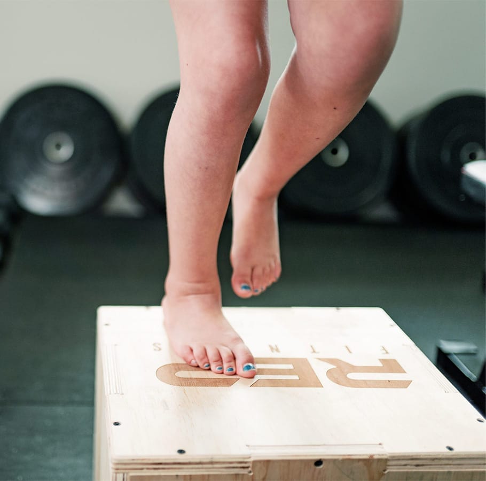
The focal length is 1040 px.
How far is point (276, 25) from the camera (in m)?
3.597
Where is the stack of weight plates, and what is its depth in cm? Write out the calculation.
Position in the image: (346, 171)
Edges: (298, 215), (391, 129)
Size in pixels = sqrt((391 - 298)**2 + (215 - 129)**2) = 127 px
True size ~ 43.7 cm
Distance = focal length * true size / size in pixels = 1040 * 43.7 / 127 = 357.9 cm
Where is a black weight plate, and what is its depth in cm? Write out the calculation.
Position in the image: (155, 147)
Edges: (133, 190), (178, 87)
Size in pixels = sqrt((178 - 133)**2 + (190 - 87)**2) = 112 px
True size ~ 37.7 cm
Distance = focal length * true size / size in pixels = 1040 * 37.7 / 112 = 350.1 cm
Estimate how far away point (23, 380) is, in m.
2.166
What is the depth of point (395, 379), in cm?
164.1
